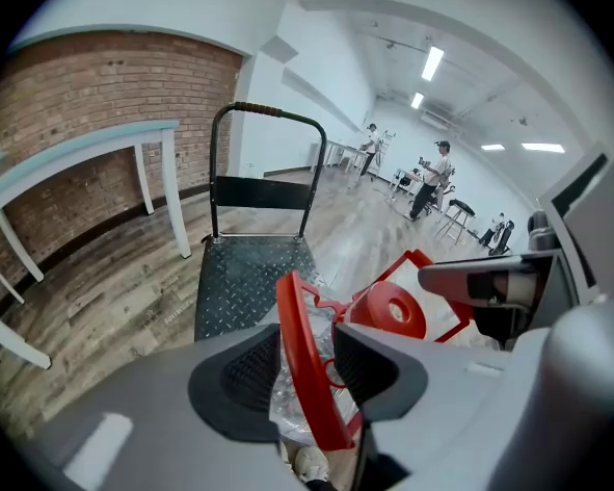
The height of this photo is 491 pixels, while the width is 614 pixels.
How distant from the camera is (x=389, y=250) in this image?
148.4cm

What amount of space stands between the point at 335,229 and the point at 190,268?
1.211 m

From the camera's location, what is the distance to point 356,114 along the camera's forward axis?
3472 mm

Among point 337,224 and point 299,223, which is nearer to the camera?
point 299,223

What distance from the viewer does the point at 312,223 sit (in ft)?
4.750

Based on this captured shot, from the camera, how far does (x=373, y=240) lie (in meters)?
1.532

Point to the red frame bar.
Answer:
[297, 330]

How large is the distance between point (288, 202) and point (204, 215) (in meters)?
0.831

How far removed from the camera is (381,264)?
1.256m

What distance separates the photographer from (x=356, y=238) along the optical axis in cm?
146.5

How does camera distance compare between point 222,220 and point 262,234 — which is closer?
point 262,234

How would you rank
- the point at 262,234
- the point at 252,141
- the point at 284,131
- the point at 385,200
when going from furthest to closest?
the point at 385,200
the point at 284,131
the point at 252,141
the point at 262,234

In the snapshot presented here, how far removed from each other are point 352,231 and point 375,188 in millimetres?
2727

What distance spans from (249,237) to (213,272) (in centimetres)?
27.5

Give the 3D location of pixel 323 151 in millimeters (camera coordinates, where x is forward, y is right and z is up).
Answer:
(641, 76, 425)

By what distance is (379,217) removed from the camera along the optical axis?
2.098 m

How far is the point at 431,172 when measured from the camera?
196.4 centimetres

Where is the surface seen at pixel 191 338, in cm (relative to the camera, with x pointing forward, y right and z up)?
(50.1, -48.0, -38.8)
